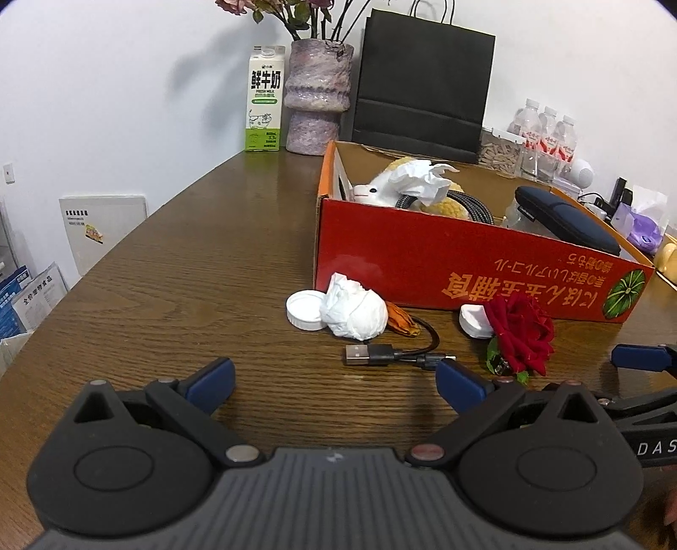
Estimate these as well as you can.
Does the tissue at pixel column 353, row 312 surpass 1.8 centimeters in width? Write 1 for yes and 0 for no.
1
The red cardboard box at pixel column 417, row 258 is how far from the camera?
~19.3 centimeters
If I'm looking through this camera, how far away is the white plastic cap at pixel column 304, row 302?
~19.5 centimeters
